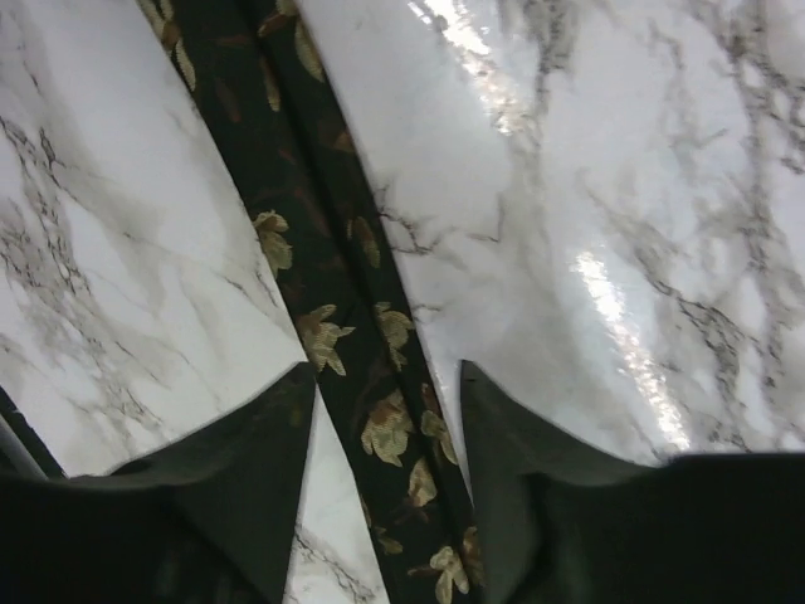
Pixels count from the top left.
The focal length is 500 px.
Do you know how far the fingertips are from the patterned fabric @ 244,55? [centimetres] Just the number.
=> 12.3
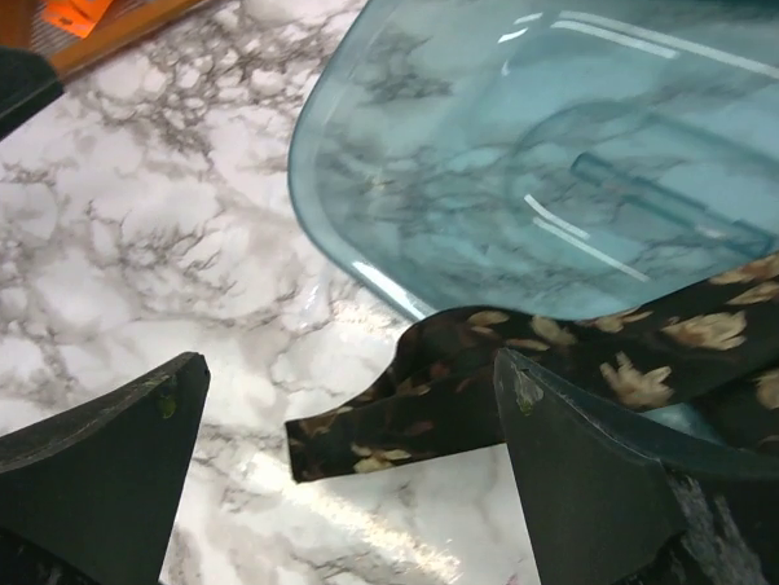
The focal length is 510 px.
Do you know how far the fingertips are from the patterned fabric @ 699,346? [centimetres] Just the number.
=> 15.8
